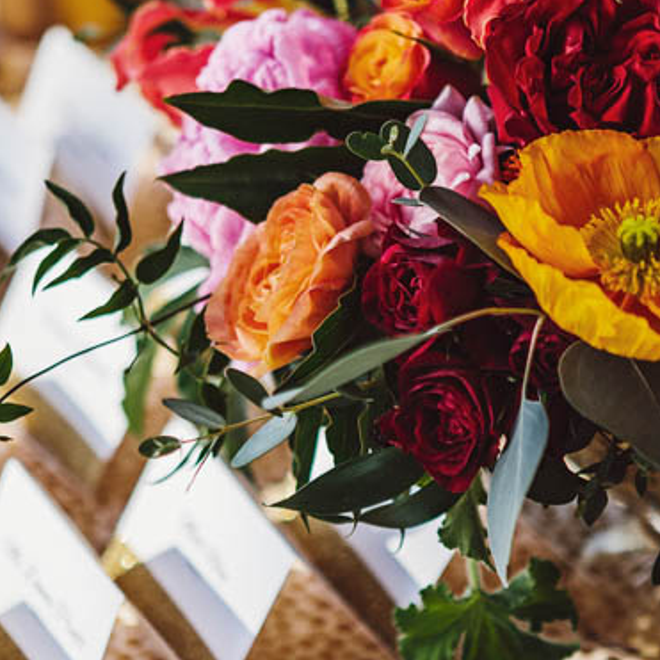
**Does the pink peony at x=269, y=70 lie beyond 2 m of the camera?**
nope

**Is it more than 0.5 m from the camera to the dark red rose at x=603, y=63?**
yep

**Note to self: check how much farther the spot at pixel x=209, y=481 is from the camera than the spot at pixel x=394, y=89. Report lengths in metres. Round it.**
0.15 m

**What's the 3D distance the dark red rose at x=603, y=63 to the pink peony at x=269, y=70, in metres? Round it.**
0.13 m

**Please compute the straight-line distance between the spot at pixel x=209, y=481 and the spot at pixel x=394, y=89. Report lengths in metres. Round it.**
0.21 m

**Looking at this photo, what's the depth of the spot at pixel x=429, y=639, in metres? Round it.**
0.90 m

